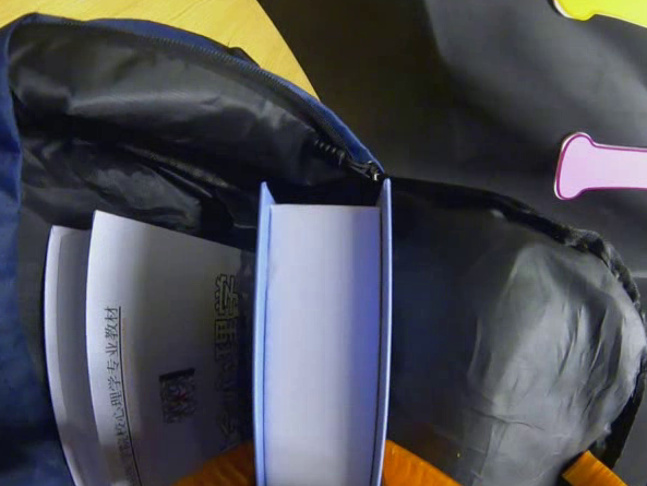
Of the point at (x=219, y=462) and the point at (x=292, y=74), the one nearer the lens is the point at (x=219, y=462).
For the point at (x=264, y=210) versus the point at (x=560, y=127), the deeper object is the point at (x=560, y=127).
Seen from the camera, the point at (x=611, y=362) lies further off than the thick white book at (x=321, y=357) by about 76 mm.
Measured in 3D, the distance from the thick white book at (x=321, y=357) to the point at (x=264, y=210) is 56 mm.
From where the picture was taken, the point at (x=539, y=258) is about 182 mm away.
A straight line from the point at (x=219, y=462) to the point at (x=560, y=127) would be 531 mm long.
